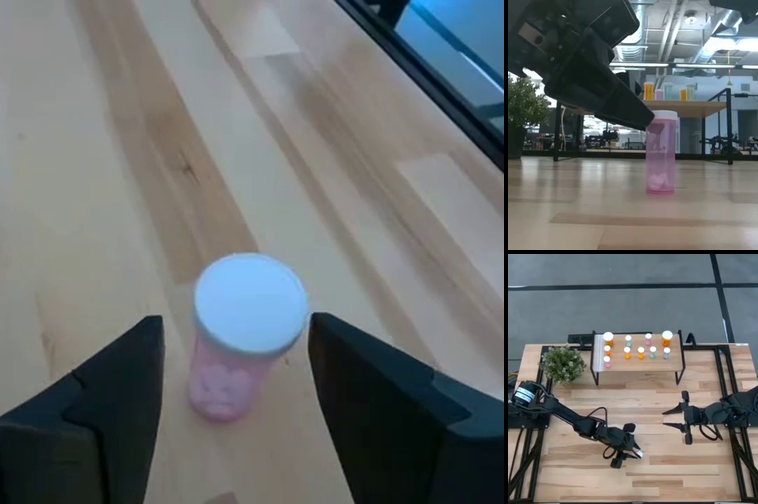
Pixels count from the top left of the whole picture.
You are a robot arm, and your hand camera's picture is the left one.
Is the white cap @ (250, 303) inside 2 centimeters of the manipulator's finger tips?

yep

